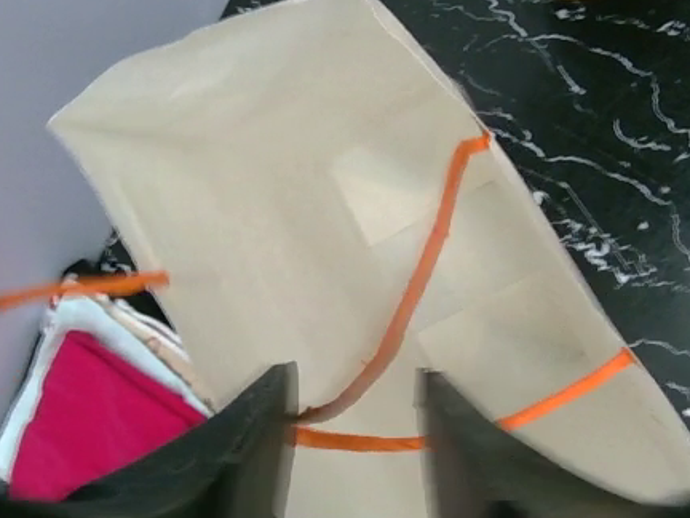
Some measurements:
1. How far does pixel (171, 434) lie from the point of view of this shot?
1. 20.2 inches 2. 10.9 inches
1
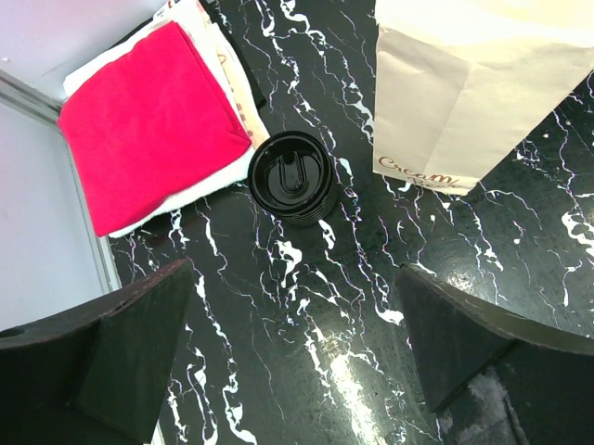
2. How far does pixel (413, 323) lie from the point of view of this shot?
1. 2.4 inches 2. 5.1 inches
2
